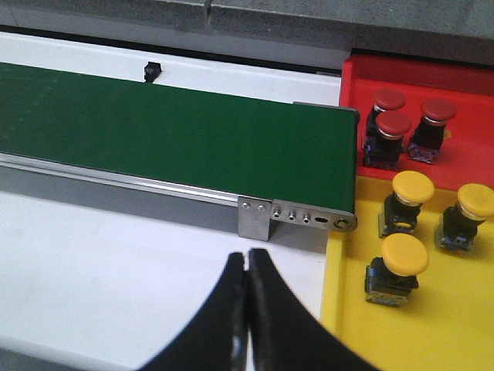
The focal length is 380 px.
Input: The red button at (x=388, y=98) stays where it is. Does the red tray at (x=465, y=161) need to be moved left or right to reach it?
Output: left
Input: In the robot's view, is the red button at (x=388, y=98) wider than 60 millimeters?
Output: No.
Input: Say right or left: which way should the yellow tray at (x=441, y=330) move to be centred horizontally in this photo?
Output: left
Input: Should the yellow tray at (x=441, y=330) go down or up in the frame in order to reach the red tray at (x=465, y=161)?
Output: up
